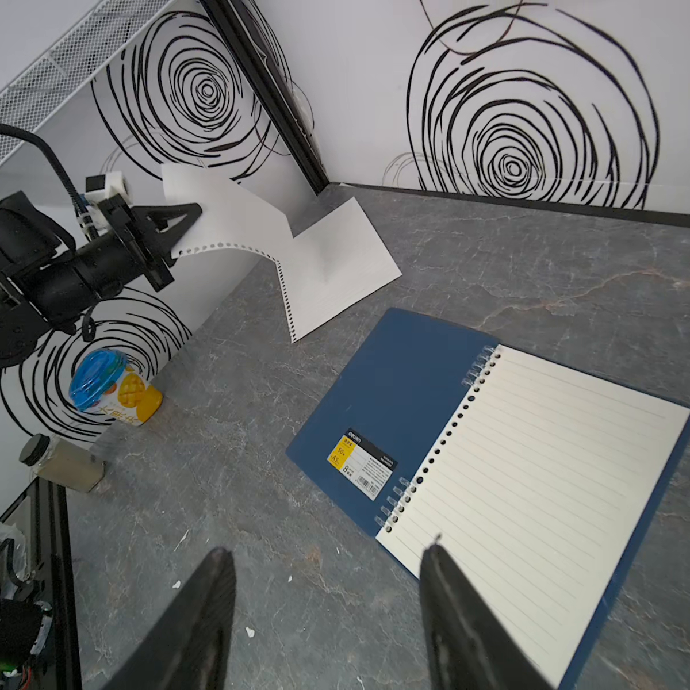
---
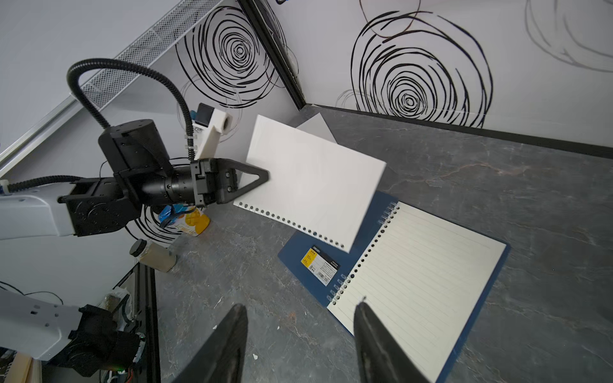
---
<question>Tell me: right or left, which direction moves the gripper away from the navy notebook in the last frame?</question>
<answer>Left</answer>
